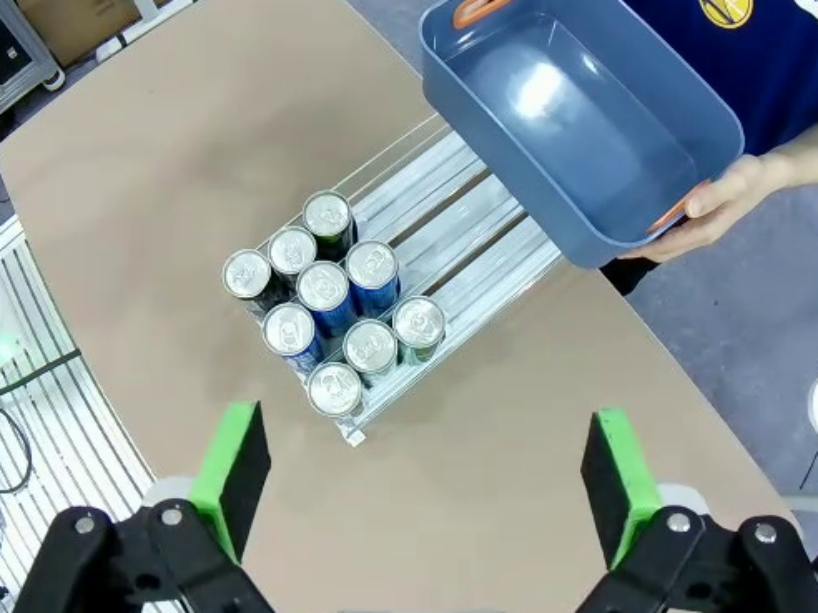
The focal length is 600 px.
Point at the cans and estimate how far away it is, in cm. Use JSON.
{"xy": [326, 316], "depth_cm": 58.8}
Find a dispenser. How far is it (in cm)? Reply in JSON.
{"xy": [466, 215], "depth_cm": 75.3}
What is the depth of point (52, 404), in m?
0.79
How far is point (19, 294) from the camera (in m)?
0.84
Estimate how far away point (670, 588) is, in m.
0.10
